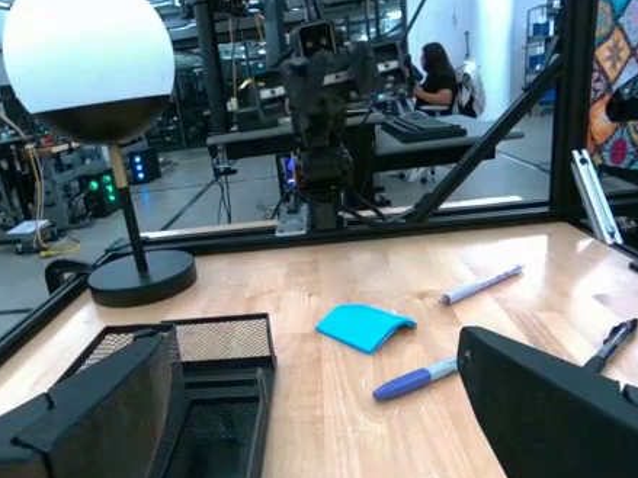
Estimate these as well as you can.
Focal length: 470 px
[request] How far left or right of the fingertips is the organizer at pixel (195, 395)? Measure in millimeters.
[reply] My estimate is 75 millimetres to the left.
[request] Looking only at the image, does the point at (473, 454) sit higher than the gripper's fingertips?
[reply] No.
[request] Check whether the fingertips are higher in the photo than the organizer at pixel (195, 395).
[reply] Yes.
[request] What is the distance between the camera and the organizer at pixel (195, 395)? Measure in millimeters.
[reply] Roughly 402 millimetres from the viewpoint.
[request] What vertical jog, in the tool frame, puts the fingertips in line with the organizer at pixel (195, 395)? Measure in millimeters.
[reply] About 190 millimetres down.
